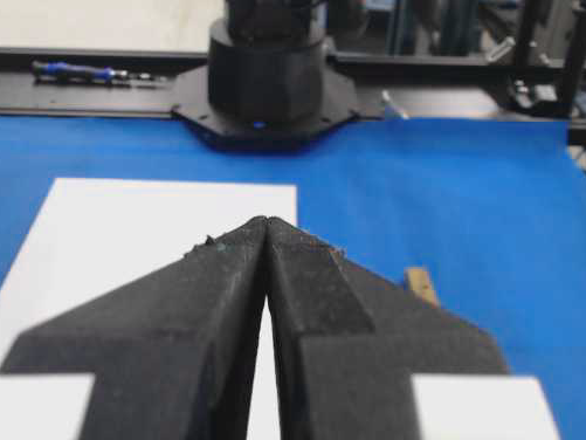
**Question:** Where along the depth axis is the white board at x=133, y=228, counting from the camera (centimetres)? Answer in a sentence.
**Answer:** The white board at x=133, y=228 is at a depth of 62.1 cm.

**Question:** Estimate how far from the lens the surface at x=438, y=105 is. [centimetres] Answer in a sentence.
**Answer:** Along the camera's viewing axis, the surface at x=438, y=105 is 87.1 cm out.

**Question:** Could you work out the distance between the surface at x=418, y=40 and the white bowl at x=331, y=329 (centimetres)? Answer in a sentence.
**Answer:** This image doesn't seem to have a white bowl in it.

